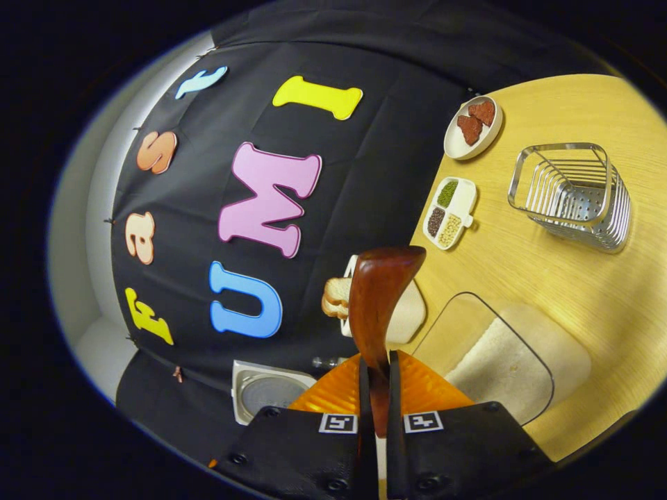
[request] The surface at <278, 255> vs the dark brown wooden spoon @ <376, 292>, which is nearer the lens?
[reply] The dark brown wooden spoon @ <376, 292>.
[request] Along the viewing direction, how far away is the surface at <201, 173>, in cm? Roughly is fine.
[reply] About 67 cm.
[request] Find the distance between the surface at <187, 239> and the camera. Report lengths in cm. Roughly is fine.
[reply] About 75 cm.
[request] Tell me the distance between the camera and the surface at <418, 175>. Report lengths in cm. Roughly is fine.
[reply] About 63 cm.
